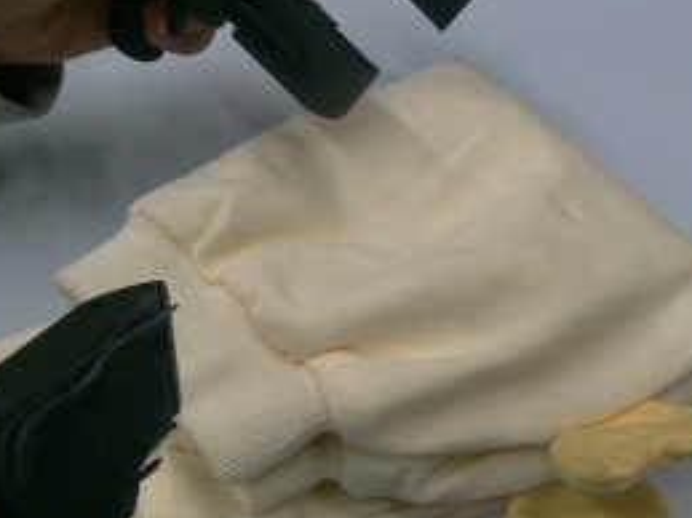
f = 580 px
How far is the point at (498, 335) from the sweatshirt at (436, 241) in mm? 33 mm.
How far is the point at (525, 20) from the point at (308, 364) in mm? 276 mm.
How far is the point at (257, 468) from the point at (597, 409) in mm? 85 mm.
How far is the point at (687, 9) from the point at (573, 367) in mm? 275 mm.
